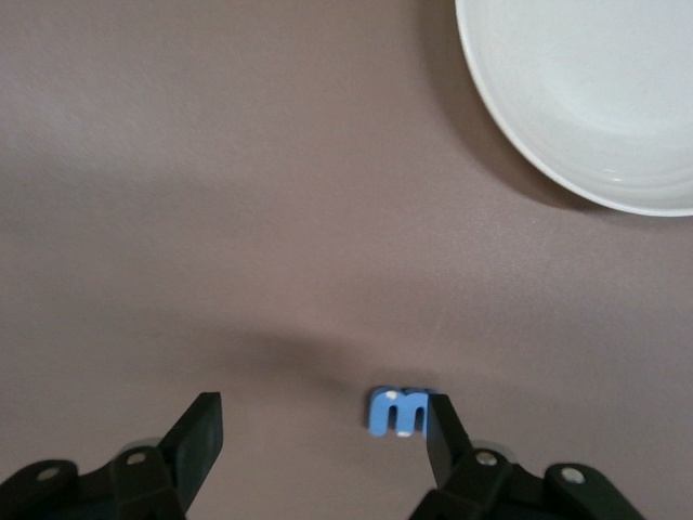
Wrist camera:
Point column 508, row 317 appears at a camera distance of 21.4 cm.
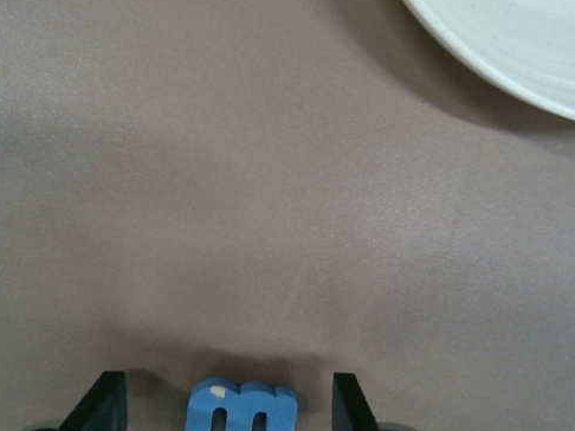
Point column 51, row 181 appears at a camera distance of 14.6 cm.
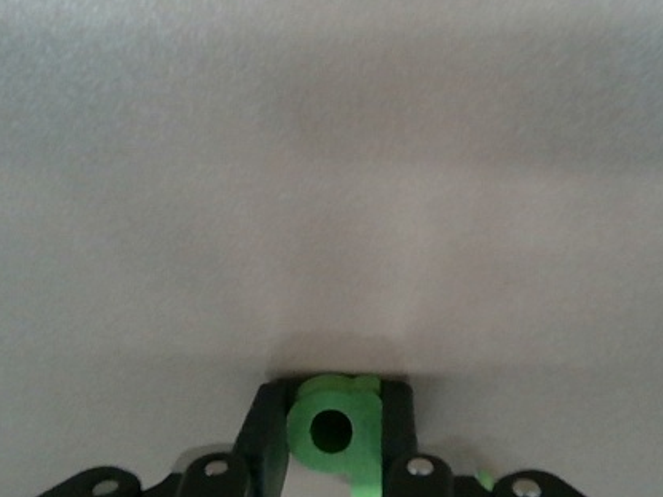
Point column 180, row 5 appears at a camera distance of 13.5 cm.
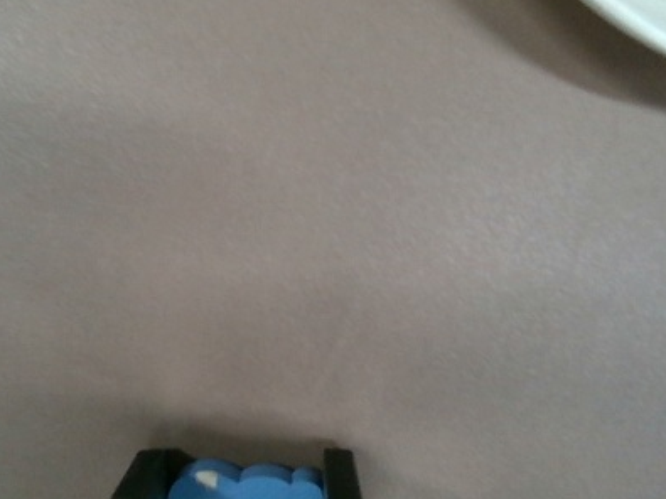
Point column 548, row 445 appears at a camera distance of 16.2 cm.
